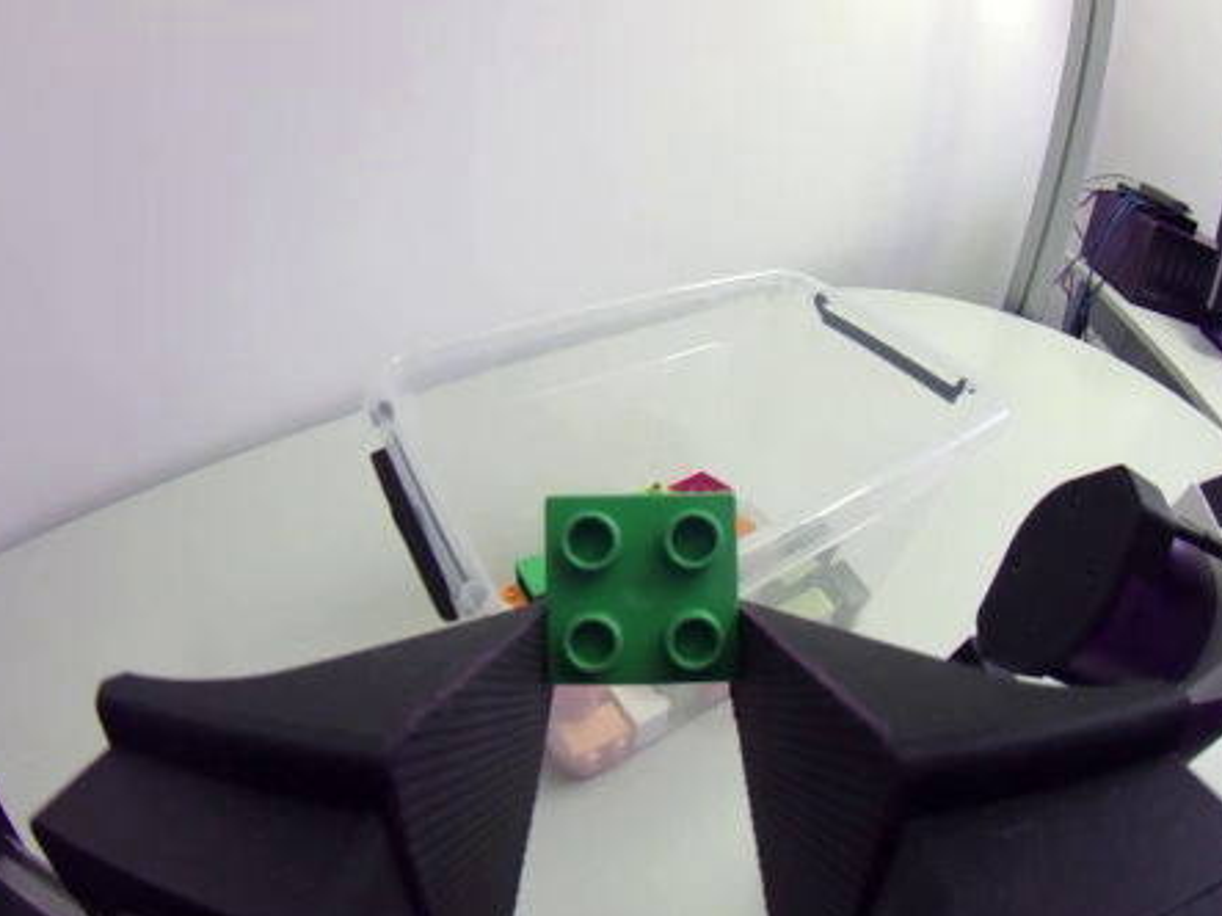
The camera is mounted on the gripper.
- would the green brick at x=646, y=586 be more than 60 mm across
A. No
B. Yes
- A
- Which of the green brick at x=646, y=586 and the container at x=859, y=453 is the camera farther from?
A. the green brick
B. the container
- B
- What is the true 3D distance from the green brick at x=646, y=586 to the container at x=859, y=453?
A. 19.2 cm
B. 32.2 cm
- B
